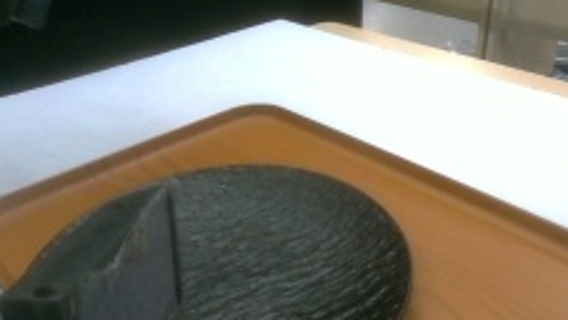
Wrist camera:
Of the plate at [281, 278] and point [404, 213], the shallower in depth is the plate at [281, 278].
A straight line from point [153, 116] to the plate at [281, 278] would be 278mm long.
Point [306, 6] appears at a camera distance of 1203mm.
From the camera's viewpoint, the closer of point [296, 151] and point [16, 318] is point [16, 318].
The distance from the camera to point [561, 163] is 443mm.
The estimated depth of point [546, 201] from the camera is 400mm.
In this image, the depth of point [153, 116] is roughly 551mm.
